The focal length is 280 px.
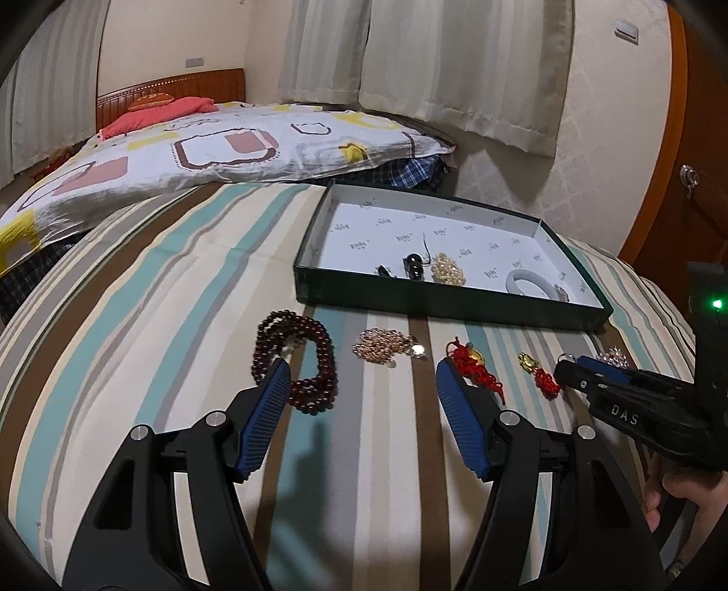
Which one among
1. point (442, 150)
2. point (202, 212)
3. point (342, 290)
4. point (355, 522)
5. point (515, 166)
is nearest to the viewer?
point (355, 522)

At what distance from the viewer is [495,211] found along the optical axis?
1.211 feet

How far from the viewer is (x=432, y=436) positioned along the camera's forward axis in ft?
0.481

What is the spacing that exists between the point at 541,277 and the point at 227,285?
0.331 meters

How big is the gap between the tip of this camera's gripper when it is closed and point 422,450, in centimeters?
6.4

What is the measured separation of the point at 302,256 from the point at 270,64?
2.330 meters

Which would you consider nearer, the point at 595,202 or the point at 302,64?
the point at 595,202

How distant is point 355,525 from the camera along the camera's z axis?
0.335 ft

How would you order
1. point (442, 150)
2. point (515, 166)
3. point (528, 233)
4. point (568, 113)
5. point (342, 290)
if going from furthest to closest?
point (442, 150), point (515, 166), point (568, 113), point (528, 233), point (342, 290)

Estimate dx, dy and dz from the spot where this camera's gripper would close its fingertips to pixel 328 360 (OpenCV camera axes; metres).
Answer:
(-0.022, 0.007, 0.041)

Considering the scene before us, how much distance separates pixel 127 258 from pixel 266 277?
0.188m

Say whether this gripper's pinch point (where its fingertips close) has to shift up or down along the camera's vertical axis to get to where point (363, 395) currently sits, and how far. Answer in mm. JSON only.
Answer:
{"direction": "down", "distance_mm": 28}

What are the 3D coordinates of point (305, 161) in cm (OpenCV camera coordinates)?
(-14.4, -32.2, 61.9)

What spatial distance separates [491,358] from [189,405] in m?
0.213

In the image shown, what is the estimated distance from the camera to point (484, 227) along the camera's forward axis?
379 millimetres

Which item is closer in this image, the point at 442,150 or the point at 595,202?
the point at 595,202

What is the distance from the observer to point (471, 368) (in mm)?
178

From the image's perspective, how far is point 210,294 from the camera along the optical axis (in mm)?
211

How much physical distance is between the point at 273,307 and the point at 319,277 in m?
0.045

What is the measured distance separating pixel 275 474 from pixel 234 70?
2861 mm

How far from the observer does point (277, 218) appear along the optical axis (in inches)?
12.85

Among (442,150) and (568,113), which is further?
(442,150)

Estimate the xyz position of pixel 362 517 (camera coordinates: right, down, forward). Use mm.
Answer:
(-1, 111, 106)

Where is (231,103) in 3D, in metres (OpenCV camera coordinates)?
(-1.115, -1.595, 1.759)

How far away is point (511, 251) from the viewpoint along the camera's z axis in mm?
340

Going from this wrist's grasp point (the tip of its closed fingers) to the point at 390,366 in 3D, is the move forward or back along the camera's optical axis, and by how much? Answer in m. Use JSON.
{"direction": "forward", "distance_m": 0.053}

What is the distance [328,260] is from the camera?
0.267 metres
